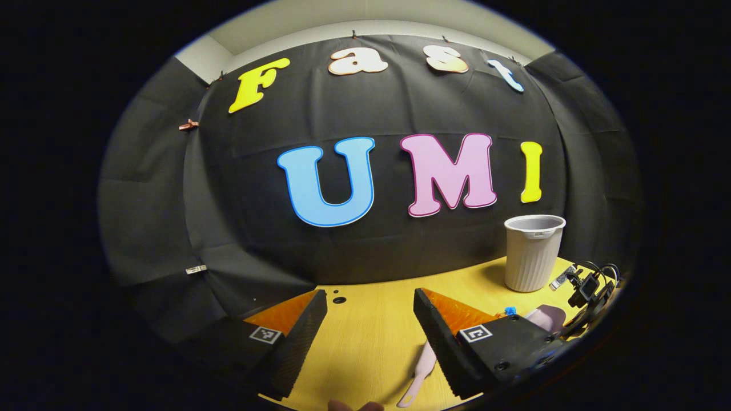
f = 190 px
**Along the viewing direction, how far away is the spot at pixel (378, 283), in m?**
About 0.656 metres.

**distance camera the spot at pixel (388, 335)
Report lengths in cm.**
About 35.3 centimetres.

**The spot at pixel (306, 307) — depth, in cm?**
About 10.1 centimetres.

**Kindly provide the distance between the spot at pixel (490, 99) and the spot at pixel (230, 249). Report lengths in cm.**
About 128.6 centimetres.

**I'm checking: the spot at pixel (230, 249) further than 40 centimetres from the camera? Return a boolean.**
True

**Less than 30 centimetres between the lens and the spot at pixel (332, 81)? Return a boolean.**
False

